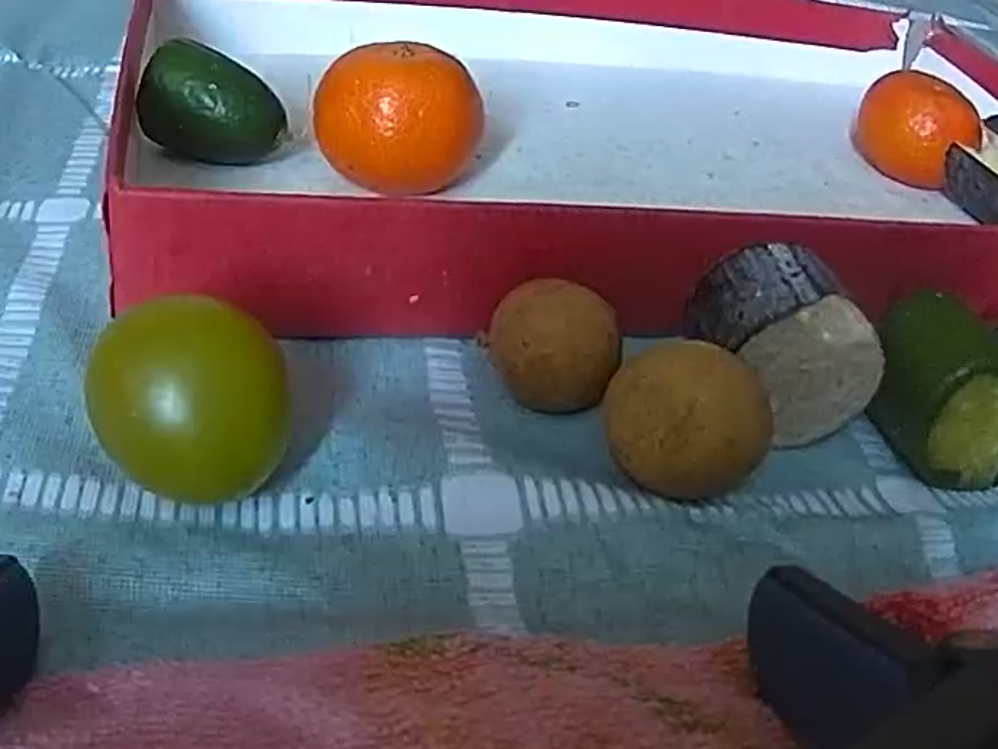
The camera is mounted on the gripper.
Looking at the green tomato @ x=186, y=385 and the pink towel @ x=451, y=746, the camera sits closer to the pink towel.
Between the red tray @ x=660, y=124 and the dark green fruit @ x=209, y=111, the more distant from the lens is the red tray.
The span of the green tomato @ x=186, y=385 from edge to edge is 0.034m.
